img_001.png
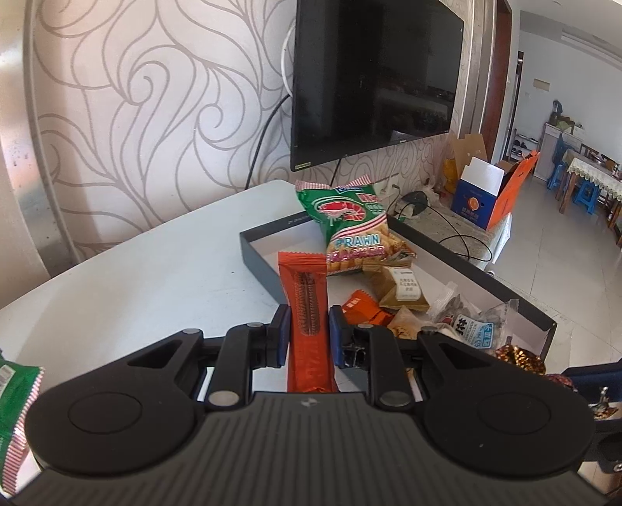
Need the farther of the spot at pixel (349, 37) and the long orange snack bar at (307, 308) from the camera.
The spot at pixel (349, 37).
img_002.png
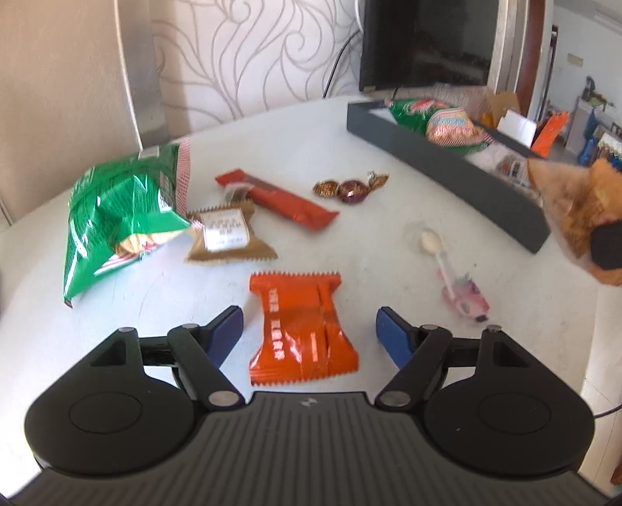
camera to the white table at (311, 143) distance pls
35.9 centimetres.
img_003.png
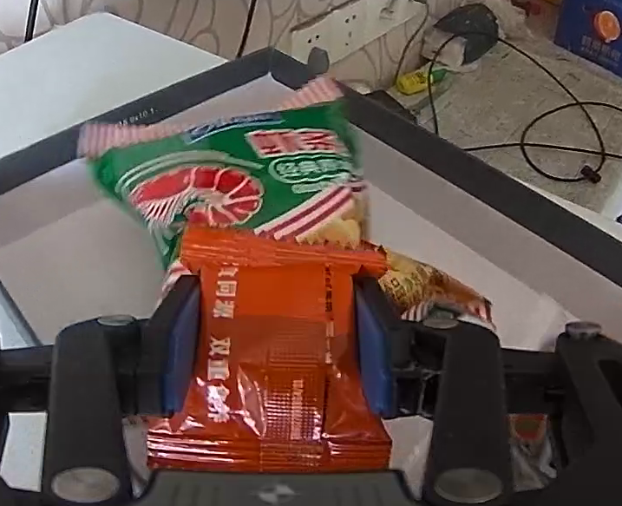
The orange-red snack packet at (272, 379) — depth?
13.9 centimetres.
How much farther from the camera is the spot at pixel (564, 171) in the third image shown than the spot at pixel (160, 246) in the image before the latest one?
70.1 centimetres.
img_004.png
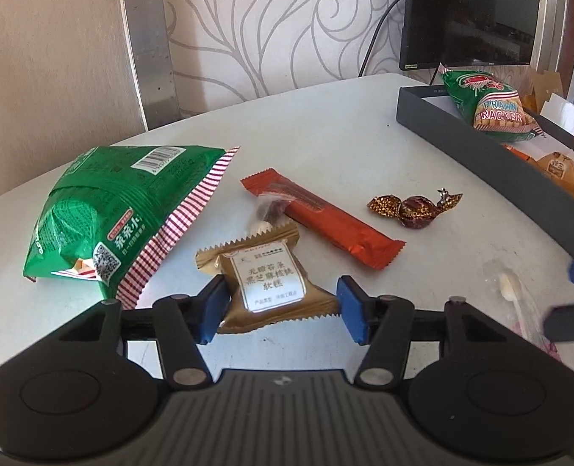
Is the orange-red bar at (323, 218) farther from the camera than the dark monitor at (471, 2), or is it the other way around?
The dark monitor.
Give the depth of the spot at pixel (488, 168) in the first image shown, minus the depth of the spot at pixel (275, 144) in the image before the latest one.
85.1 centimetres.
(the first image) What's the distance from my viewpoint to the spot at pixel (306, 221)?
35.1 centimetres.
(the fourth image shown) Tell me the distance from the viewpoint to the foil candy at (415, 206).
20.7 centimetres.
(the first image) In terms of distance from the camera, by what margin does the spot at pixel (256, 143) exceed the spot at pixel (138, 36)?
27.8 centimetres.
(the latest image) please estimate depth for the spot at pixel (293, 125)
33.4 centimetres.
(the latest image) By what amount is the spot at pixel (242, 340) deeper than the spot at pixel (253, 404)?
10.3 centimetres.
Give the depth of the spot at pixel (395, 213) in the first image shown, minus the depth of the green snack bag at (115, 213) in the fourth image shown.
105.5 centimetres.
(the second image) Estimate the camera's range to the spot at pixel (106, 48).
27.8 centimetres.
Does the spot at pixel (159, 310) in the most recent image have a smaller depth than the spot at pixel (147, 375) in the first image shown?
No.
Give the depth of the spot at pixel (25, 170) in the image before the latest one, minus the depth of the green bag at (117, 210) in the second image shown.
8.5 centimetres.
